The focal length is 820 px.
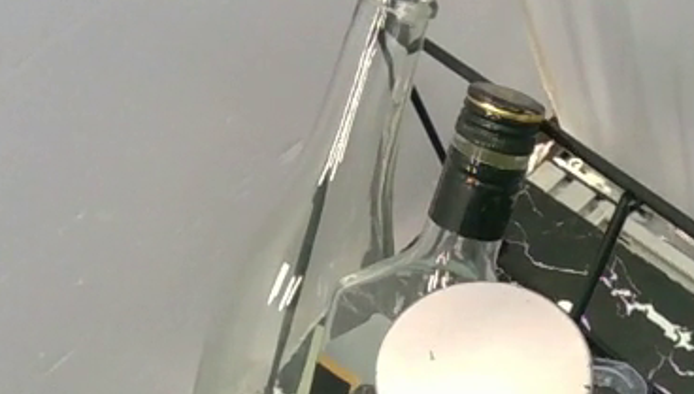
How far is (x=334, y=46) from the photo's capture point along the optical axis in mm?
464

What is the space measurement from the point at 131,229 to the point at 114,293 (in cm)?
3.9

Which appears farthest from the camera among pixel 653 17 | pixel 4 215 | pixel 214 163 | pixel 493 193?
pixel 214 163

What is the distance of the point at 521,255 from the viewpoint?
504 millimetres

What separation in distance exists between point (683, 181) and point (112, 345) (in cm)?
34.2

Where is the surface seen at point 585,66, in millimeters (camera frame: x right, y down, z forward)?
(142, -78, 484)

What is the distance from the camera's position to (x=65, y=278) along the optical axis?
45.1 centimetres

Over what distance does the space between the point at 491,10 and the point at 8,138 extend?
0.267 m

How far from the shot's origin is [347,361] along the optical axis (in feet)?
1.012

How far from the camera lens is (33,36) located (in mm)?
385

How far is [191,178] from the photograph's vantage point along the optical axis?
463 millimetres

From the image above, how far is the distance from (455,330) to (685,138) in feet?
1.127

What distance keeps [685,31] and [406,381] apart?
299 millimetres

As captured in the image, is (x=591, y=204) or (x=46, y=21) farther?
(x=591, y=204)

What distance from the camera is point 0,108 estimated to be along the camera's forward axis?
39.4cm

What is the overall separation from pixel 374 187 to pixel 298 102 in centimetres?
13.0

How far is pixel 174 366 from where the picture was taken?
510 mm

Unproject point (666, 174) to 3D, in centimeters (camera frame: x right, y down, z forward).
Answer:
(19.4, -1.5, 47.8)

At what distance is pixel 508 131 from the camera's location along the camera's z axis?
0.890 feet

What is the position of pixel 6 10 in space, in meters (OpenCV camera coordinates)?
(-0.136, -0.074, 0.375)

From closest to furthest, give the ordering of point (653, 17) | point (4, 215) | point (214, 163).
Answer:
point (653, 17), point (4, 215), point (214, 163)

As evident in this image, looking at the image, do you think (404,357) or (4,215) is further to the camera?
(4,215)

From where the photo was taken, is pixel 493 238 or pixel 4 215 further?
pixel 4 215
